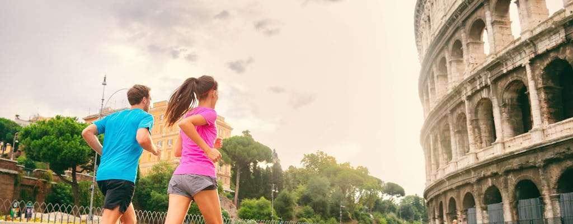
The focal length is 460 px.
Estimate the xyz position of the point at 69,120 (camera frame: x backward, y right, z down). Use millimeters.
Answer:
(-35000, -16501, 660)

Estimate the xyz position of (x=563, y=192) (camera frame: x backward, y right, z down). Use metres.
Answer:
(-15.24, 9.19, 2.68)

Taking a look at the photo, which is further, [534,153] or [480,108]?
[480,108]

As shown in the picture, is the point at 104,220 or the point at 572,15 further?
the point at 572,15

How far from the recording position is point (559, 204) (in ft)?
49.4

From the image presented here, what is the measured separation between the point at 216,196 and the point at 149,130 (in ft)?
3.15

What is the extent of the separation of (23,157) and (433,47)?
3986 centimetres

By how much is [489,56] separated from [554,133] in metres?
4.91

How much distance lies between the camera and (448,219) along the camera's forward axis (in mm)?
23359

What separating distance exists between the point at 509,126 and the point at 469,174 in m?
3.06

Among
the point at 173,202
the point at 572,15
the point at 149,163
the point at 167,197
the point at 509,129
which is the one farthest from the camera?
the point at 149,163

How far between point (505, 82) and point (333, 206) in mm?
40511

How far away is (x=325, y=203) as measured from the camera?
2130 inches

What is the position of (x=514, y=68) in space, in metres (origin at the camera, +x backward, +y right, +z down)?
(-17.55, 8.70, -1.65)

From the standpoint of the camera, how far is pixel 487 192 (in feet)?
62.3

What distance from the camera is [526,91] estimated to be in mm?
17297

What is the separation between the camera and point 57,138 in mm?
34000

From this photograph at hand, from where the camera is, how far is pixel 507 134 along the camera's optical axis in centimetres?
1783

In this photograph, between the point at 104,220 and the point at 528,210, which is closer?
the point at 104,220

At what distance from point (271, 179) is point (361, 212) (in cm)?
2062

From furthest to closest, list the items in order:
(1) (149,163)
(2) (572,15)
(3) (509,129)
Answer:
(1) (149,163) > (3) (509,129) > (2) (572,15)

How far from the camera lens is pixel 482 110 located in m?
20.2

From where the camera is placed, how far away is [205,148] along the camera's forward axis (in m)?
3.64
